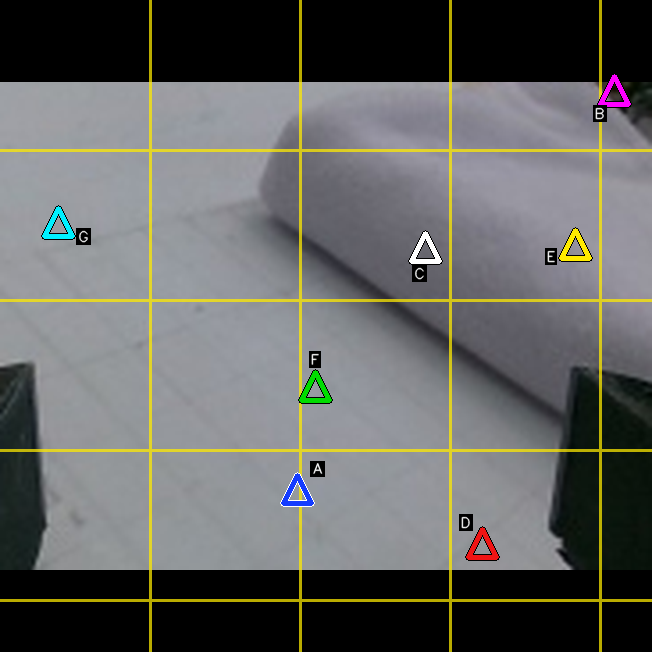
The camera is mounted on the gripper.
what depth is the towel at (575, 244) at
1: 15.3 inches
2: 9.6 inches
2
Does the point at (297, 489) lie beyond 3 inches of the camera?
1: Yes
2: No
1
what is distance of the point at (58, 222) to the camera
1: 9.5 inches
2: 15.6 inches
1
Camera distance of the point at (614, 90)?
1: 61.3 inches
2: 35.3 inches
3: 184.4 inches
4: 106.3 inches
4
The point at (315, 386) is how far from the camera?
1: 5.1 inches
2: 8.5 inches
2
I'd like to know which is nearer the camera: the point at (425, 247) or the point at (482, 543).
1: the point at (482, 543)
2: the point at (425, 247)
1
